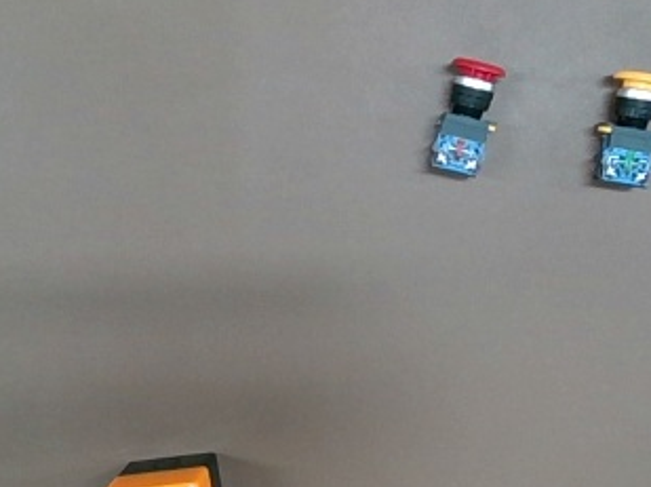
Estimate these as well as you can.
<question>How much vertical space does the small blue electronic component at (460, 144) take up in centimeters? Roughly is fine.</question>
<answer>3 cm.</answer>
